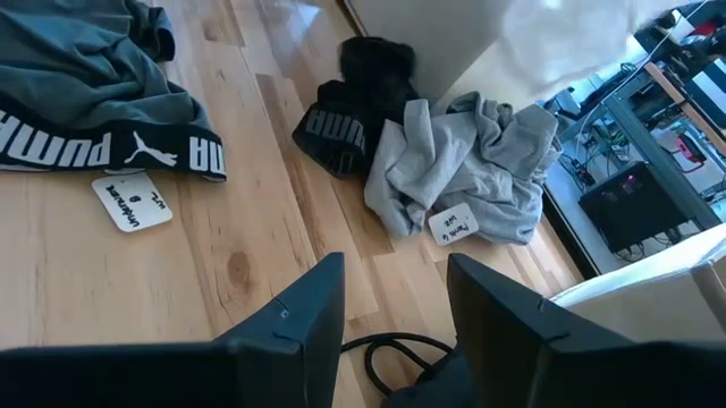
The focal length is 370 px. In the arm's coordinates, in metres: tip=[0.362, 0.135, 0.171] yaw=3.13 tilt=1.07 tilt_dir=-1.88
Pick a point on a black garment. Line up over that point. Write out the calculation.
Black garment: at (336, 135)
Spot straight below the gripper: (252, 379)
Offset right in the picture ≈ 0.034 m
Offset up in the picture ≈ 0.223 m
Picture right, in the arm's axes = (cos(yaw), sin(yaw)) = (cos(3.13), sin(3.13)) = (-1.000, 0.012)
Picture up, in the arm's axes = (-sin(yaw), cos(yaw)) = (-0.012, -1.000)
Move = offset right × picture right + offset up × picture up = 0.034 × (-1.000, 0.012) + 0.223 × (-0.012, -1.000) = (-0.037, -0.223) m
Target = tip + move = (0.362, 0.135) + (-0.037, -0.223) = (0.325, -0.088) m
Distance to move = √((-0.037)² + (-0.223)²) = 0.226 m
Lined up already (within 0.02 m)? 0.226 ≥ 0.02, so no
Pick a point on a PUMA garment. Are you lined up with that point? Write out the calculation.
PUMA garment: at (96, 113)
Spot straight below the gripper: (252, 379)
Offset right in the picture ≈ -0.147 m
Offset up in the picture ≈ 0.153 m
Picture right, in the arm's axes = (cos(yaw), sin(yaw)) = (cos(3.13), sin(3.13)) = (-1.000, 0.012)
Picture up, in the arm's axes = (-sin(yaw), cos(yaw)) = (-0.012, -1.000)
Move = offset right × picture right + offset up × picture up = -0.147 × (-1.000, 0.012) + 0.153 × (-0.012, -1.000) = (0.145, -0.155) m
Target = tip + move = (0.362, 0.135) + (0.145, -0.155) = (0.507, -0.020) m
Distance to move = √(0.145² + (-0.155)²) = 0.212 m
Lined up (within 0.02 m)? 0.212 ≥ 0.02, so no
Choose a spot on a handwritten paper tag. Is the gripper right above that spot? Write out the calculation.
Handwritten paper tag: at (452, 224)
Spot straight below the gripper: (252, 379)
Offset right in the picture ≈ 0.186 m
Offset up in the picture ≈ 0.175 m
Picture right, in the arm's axes = (cos(yaw), sin(yaw)) = (cos(3.13), sin(3.13)) = (-1.000, 0.012)
Picture up, in the arm's axes = (-sin(yaw), cos(yaw)) = (-0.012, -1.000)
Move = offset right × picture right + offset up × picture up = 0.186 × (-1.000, 0.012) + 0.175 × (-0.012, -1.000) = (-0.188, -0.173) m
Target = tip + move = (0.362, 0.135) + (-0.188, -0.173) = (0.174, -0.038) m
Distance to move = √((-0.188)² + (-0.173)²) = 0.255 m
Lined up (within 0.02 m)? 0.255 ≥ 0.02, so no
